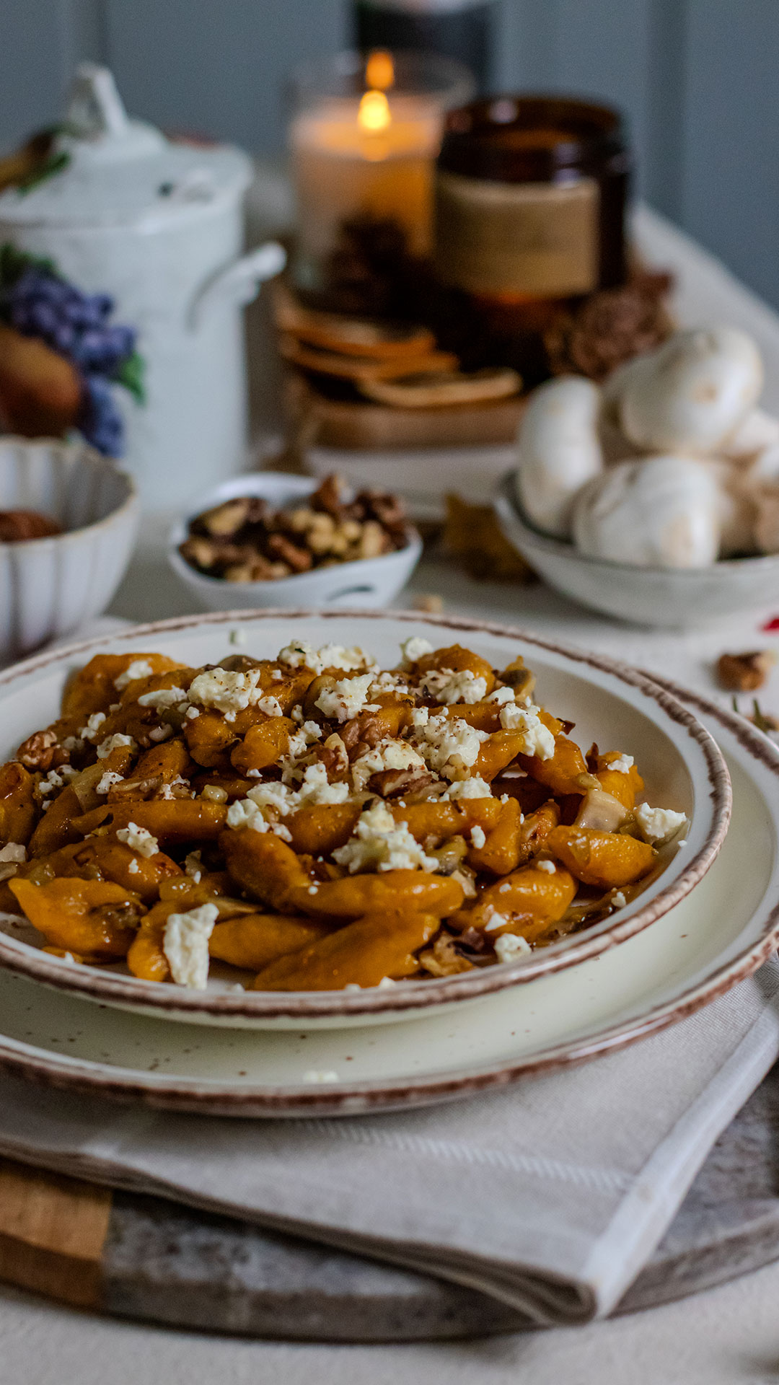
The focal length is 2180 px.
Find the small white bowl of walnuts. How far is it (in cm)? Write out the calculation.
Position in the image: (293, 543)
Opposite edges: (171, 543), (420, 543)
Size in the image = 420 − 171 = 249 px
Real size ≈ 8.9 cm
Distance from the camera = focal length × real size / size in the image = 2180 × 8.9 / 249 = 77.9 cm
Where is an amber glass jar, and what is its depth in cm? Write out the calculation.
Position in the image: (531, 204)
Opposite edges: (514, 326), (545, 99)
Size in the image = √((545 − 514)² + (326 − 99)²) = 229 px
Real size ≈ 9.8 cm
Distance from the camera = focal length × real size / size in the image = 2180 × 9.8 / 229 = 93.3 cm
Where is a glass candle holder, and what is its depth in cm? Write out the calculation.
Position in the image: (368, 147)
Opposite edges: (304, 288), (412, 53)
Size in the image = √((412 − 304)² + (288 − 53)²) = 259 px
Real size ≈ 12.5 cm
Distance from the camera = focal length × real size / size in the image = 2180 × 12.5 / 259 = 105.2 cm
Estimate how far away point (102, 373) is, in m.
0.86
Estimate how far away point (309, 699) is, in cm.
64.2
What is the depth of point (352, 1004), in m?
0.55
